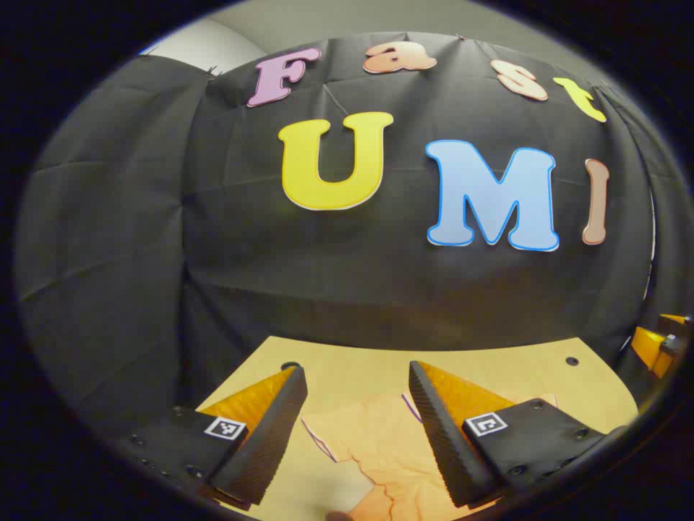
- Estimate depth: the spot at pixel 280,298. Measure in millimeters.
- 744 mm.
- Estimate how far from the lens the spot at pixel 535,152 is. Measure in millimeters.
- 444 mm.
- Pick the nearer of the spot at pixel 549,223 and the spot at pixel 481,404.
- The spot at pixel 481,404.
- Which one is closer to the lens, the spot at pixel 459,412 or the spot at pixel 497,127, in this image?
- The spot at pixel 459,412.
